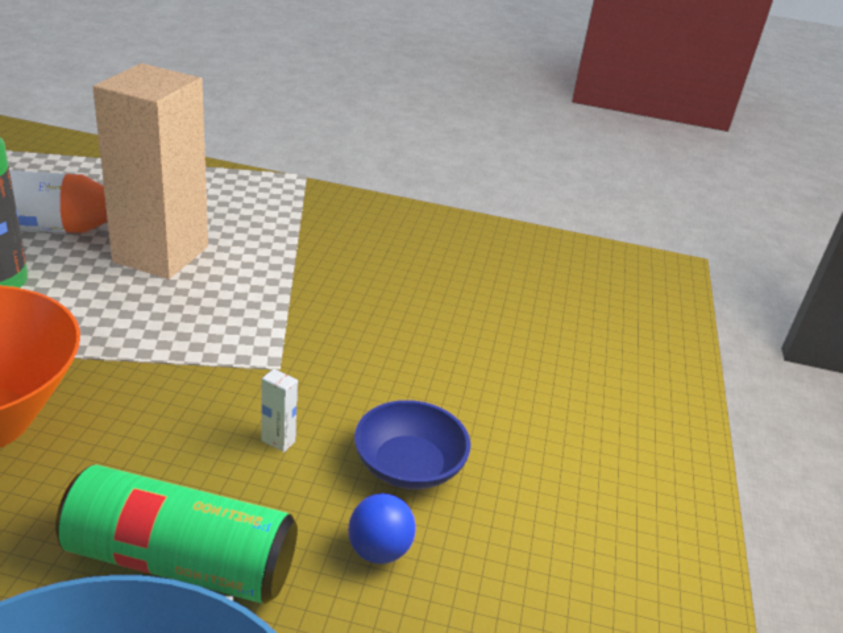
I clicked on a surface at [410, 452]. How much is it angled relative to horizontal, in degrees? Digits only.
0
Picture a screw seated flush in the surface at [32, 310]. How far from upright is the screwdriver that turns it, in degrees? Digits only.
61
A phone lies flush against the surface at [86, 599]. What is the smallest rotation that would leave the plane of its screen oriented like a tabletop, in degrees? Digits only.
64
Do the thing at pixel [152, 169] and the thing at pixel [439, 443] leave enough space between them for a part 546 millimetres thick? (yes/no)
No
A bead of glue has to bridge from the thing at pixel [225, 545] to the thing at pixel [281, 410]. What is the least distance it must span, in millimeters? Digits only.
82
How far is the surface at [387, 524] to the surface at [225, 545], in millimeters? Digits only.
98
